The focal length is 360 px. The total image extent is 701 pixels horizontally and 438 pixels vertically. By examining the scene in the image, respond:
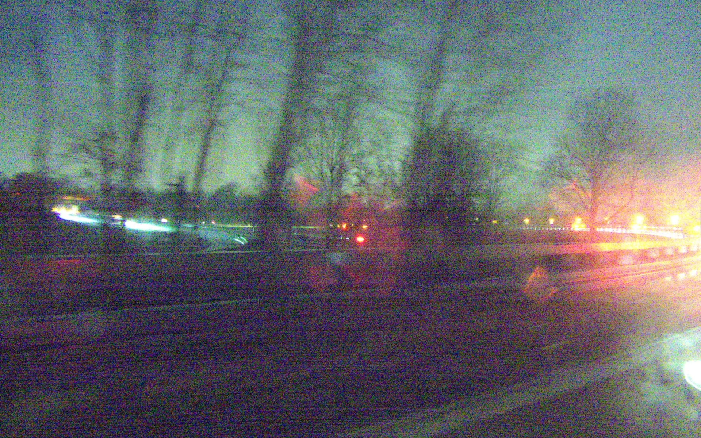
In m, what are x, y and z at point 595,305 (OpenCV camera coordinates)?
(4.36, 1.45, 6.45)

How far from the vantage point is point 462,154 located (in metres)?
13.7

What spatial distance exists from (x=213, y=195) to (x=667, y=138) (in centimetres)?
2995

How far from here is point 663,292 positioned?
7.78 meters

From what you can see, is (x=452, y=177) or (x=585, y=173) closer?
(x=452, y=177)

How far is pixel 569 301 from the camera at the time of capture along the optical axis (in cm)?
641

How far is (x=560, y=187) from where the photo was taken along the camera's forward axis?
87.9 ft

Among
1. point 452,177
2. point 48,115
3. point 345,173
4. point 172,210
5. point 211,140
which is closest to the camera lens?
point 211,140

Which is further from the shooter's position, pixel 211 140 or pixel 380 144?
pixel 380 144

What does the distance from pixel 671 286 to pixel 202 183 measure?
11067 mm

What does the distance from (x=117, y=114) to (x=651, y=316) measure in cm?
1178

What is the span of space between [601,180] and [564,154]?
12.3 ft

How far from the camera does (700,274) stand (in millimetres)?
10770

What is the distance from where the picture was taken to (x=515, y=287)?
5.08 metres

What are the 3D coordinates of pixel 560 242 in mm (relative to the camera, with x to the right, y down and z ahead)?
(3465, 332, 6001)

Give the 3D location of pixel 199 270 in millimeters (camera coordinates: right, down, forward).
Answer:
(-1376, 421, 3213)

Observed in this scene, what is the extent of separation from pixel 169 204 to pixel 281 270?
11.3 meters

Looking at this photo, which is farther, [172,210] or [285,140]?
[172,210]

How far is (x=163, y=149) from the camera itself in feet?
53.3

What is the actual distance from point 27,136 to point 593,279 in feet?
62.4

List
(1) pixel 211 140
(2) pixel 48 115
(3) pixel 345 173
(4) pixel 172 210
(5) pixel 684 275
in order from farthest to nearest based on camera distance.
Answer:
(3) pixel 345 173, (2) pixel 48 115, (4) pixel 172 210, (5) pixel 684 275, (1) pixel 211 140

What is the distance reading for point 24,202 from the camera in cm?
1357

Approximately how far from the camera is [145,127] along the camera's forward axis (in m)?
8.27
